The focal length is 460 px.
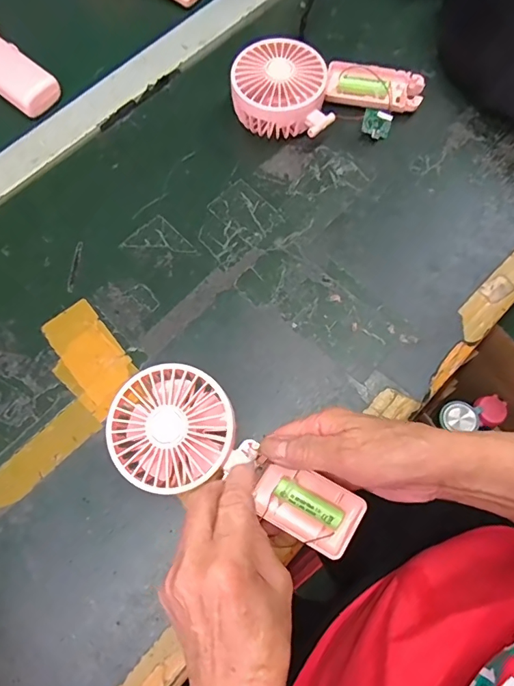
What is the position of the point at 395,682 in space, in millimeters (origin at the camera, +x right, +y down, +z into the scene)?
(89, 221, 281)

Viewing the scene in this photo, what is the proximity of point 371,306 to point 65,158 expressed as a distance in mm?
319

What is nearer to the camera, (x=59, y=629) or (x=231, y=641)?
(x=231, y=641)

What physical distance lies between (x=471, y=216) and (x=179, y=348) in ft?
0.96

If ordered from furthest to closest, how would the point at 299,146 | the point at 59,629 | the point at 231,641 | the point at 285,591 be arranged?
the point at 299,146 → the point at 59,629 → the point at 285,591 → the point at 231,641

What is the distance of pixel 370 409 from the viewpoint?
36.3 centimetres

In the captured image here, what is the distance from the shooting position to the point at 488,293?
40.2 cm

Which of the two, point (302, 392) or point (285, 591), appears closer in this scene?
point (285, 591)

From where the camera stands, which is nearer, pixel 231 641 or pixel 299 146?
pixel 231 641

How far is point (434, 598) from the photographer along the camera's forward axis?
0.33 meters

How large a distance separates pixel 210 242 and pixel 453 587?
34.3 cm

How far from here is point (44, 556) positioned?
315 mm

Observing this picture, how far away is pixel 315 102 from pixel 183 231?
0.17 metres

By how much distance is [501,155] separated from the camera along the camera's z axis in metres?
0.46

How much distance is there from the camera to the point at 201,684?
233 mm

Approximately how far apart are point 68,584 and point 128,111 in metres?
0.43

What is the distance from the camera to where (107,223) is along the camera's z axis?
0.42m

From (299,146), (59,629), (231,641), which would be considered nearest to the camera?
(231,641)

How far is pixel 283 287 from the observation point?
0.40 metres

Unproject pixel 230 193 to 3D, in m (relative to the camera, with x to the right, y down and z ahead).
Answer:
(-0.026, -0.137, 0.440)

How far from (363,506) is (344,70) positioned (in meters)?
0.42

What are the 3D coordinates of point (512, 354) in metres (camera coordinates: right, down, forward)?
(0.444, 0.025, 0.809)

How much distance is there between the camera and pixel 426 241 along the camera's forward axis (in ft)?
1.40
